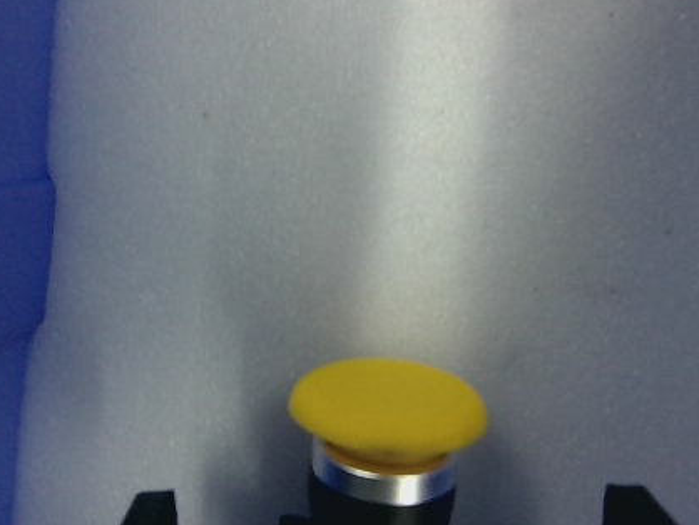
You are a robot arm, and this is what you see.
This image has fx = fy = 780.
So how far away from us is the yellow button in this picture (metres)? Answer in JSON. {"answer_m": 0.157}
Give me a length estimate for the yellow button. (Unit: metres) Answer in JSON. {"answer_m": 0.043}
